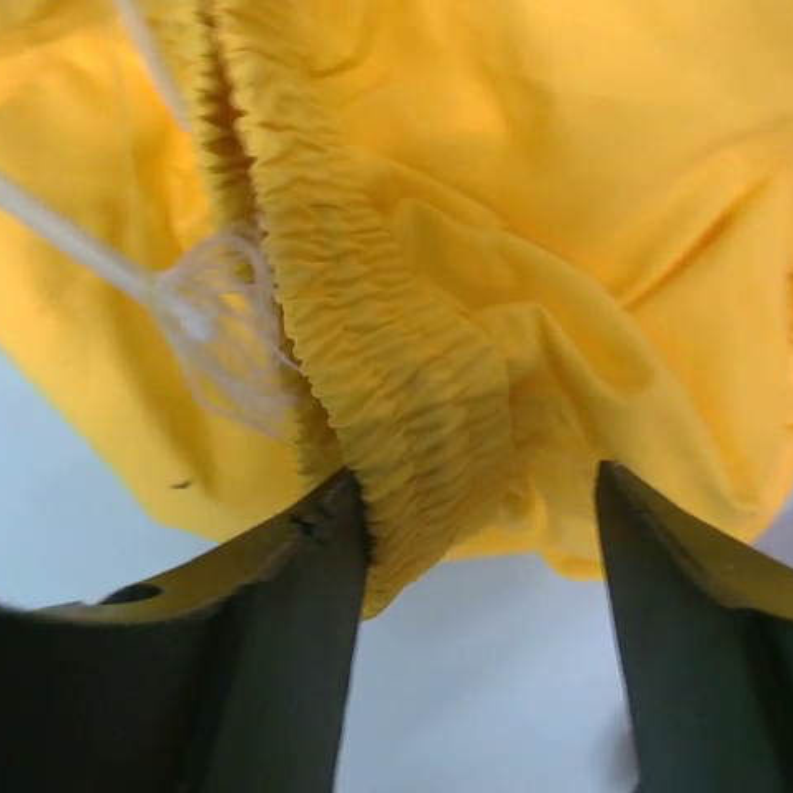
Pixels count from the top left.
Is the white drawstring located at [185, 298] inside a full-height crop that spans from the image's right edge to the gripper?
no

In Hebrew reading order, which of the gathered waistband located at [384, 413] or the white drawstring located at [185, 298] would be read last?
the white drawstring

